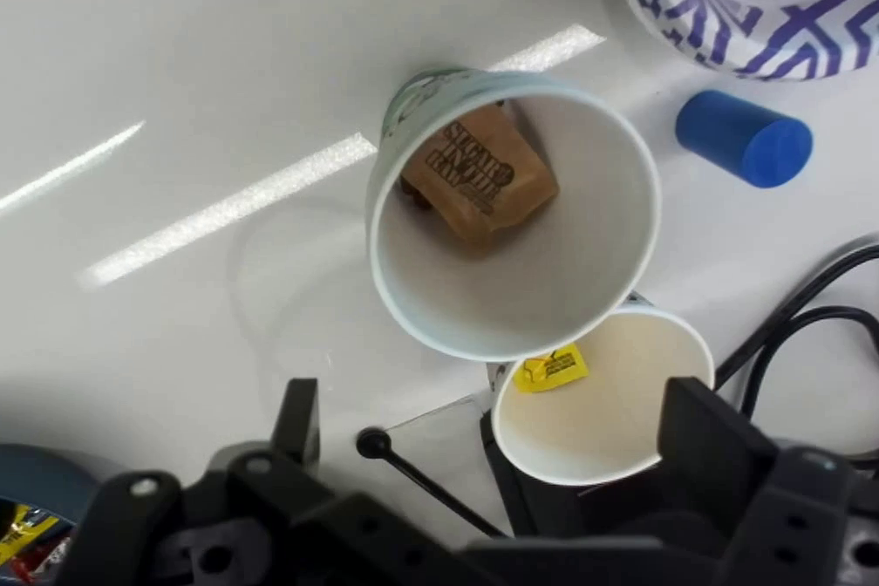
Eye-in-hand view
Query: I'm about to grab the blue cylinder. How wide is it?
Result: around 3.1cm
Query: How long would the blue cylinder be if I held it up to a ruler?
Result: around 6.2cm
